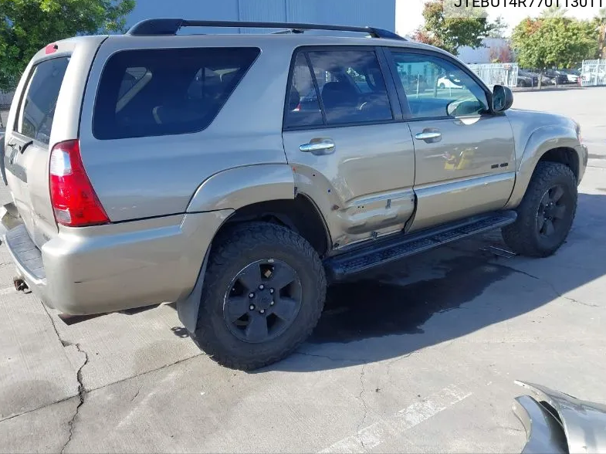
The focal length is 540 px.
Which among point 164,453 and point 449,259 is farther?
point 449,259

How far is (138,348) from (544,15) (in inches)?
2516

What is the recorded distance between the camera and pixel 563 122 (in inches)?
198

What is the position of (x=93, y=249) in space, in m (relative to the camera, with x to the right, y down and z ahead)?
(-1.04, 0.11, 2.64)

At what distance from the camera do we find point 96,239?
2660 millimetres

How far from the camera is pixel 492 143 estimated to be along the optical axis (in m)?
4.37

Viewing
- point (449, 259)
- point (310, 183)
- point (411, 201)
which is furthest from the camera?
point (449, 259)

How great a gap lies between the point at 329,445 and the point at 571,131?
3.92m

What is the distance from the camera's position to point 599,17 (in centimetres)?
6269

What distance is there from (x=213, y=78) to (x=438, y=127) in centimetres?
177

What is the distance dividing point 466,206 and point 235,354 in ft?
7.50

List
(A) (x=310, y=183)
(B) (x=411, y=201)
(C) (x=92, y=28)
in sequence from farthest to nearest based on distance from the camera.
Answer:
(C) (x=92, y=28), (B) (x=411, y=201), (A) (x=310, y=183)

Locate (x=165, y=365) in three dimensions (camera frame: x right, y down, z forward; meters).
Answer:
(-0.87, 0.88, 3.42)

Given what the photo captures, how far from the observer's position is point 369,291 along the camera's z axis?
450cm

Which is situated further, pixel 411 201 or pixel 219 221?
pixel 411 201

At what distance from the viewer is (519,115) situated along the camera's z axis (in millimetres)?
4672

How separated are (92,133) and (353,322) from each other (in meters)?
2.23

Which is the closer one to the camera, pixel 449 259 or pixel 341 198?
pixel 341 198

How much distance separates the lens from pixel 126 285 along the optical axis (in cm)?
278

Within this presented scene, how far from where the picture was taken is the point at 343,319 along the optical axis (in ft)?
13.1

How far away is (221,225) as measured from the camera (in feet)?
10.1

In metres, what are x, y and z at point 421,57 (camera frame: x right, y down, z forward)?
(0.92, -1.32, 4.17)

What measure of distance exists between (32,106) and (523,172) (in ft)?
12.8
